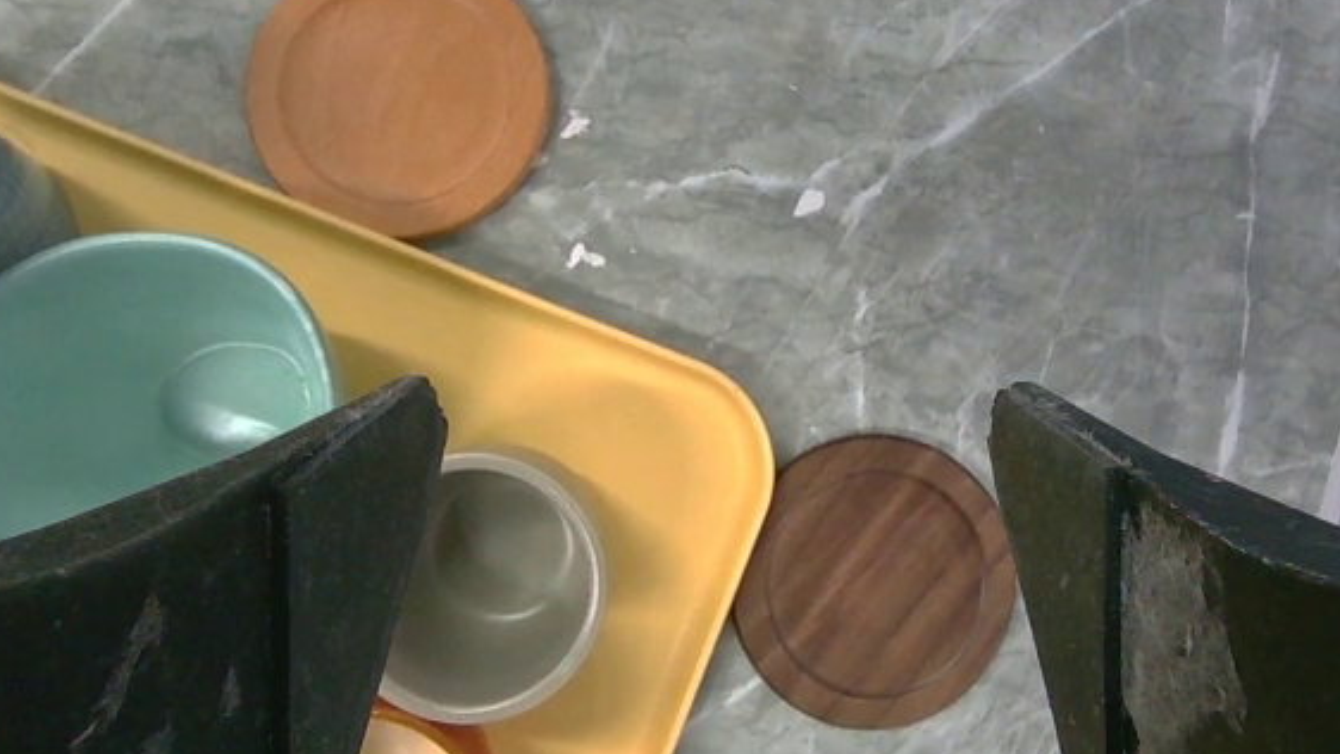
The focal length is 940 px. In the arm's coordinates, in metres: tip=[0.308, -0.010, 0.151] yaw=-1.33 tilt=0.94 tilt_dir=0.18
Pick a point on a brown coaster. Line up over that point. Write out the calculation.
Brown coaster: at (871, 612)
Where the gripper would land: (704, 366)
Offset right in the image ≈ 0.052 m
Offset up in the image ≈ -0.077 m
Image right, in the arm's axes = (cos(yaw), sin(yaw)) = (cos(-1.33), sin(-1.33)) = (0.238, -0.971)
Image up, in the arm's axes = (-sin(yaw), cos(yaw)) = (0.971, 0.238)
Move = offset right × image right + offset up × image up = 0.052 × (0.238, -0.971) + (-0.077) × (0.971, 0.238) = (-0.062, -0.069) m
New position = tip + move = (0.308, -0.010) + (-0.062, -0.069) = (0.246, -0.079) m
Distance to move = √((-0.062)² + (-0.069)²) = 0.093 m
Lined up to begin with (within 0.02 m)? 0.093 ≥ 0.02, so no
